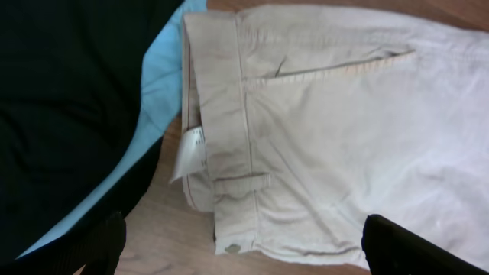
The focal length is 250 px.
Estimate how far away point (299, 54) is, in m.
0.254
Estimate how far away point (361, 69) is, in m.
0.265
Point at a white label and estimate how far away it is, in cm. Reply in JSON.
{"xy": [189, 153], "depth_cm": 24.2}
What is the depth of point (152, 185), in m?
0.268
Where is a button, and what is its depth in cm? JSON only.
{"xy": [232, 249], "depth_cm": 26.8}
